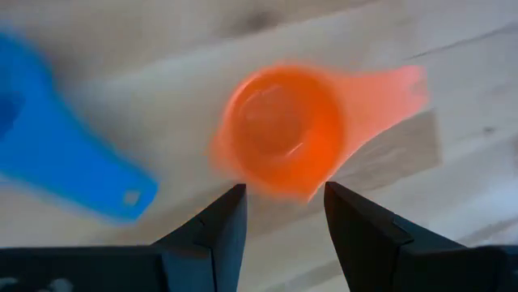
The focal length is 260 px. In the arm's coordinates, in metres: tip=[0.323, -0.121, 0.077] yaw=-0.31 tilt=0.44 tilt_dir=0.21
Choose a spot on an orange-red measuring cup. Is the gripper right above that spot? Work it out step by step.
Orange-red measuring cup: at (278, 129)
Where the gripper would land: (225, 156)
Error right in the picture ≈ 0.042 m
Error up in the picture ≈ 0.021 m
Picture right, in the arm's axes = (cos(yaw), sin(yaw)) = (cos(-0.31), sin(-0.31)) = (0.952, -0.305)
Picture up, in the arm's axes = (-sin(yaw), cos(yaw)) = (0.305, 0.952)
Move = error right × picture right + error up × picture up = 0.042 × (0.952, -0.305) + 0.021 × (0.305, 0.952) = (0.046, 0.007) m
New position = tip + move = (0.323, -0.121) + (0.046, 0.007) = (0.369, -0.114) m
Length of the move = √(0.046² + 0.007²) = 0.047 m
Lined up (within 0.02 m)? 0.047 ≥ 0.02, so no
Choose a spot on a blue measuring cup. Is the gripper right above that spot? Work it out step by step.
Blue measuring cup: at (56, 154)
Where the gripper would land: (225, 156)
Error right in the picture ≈ -0.105 m
Error up in the picture ≈ 0.010 m
Picture right, in the arm's axes = (cos(yaw), sin(yaw)) = (cos(-0.31), sin(-0.31)) = (0.952, -0.305)
Picture up, in the arm's axes = (-sin(yaw), cos(yaw)) = (0.305, 0.952)
Move = error right × picture right + error up × picture up = -0.105 × (0.952, -0.305) + 0.010 × (0.305, 0.952) = (-0.097, 0.042) m
New position = tip + move = (0.323, -0.121) + (-0.097, 0.042) = (0.226, -0.079) m
Length of the move = √((-0.097)² + 0.042²) = 0.106 m
Lined up (within 0.02 m)? 0.106 ≥ 0.02, so no
